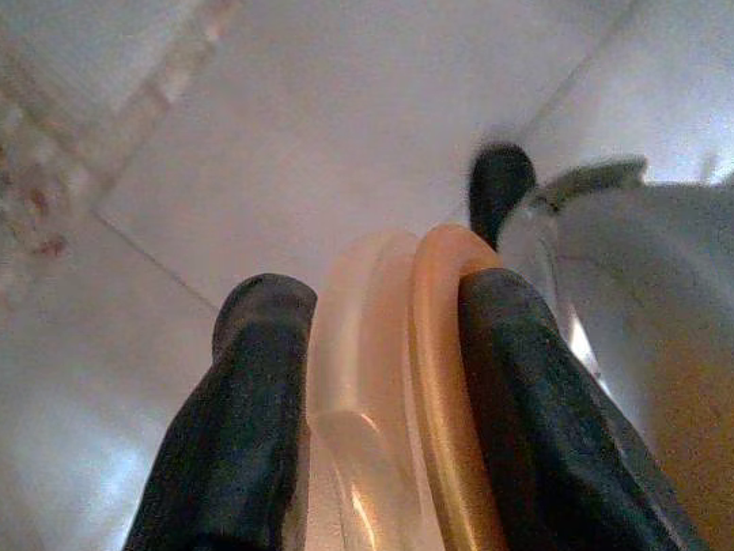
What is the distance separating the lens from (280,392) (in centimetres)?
6.1

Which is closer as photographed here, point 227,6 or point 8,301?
point 227,6

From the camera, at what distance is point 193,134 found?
58.4cm

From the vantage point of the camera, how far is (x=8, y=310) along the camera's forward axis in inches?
25.74

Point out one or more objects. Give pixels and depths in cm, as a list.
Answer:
- floor (313, 110): 57.1 cm

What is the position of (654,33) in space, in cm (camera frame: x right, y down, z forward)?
(27.5, -23.2, 53.0)

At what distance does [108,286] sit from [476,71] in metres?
0.48

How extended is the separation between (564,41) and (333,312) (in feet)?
1.80

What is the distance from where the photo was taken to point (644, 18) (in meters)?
0.53

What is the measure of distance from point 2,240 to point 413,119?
0.50 metres

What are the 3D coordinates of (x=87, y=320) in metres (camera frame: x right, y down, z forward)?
(-0.342, 0.055, 0.652)

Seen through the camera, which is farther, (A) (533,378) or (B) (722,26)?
(B) (722,26)

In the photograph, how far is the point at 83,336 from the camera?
65.7 cm

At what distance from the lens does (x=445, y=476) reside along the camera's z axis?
6.4cm

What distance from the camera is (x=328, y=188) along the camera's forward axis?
59.1cm

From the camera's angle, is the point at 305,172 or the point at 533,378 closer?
the point at 533,378

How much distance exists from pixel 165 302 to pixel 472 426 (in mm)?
623

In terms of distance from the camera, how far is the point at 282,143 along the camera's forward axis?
582 millimetres
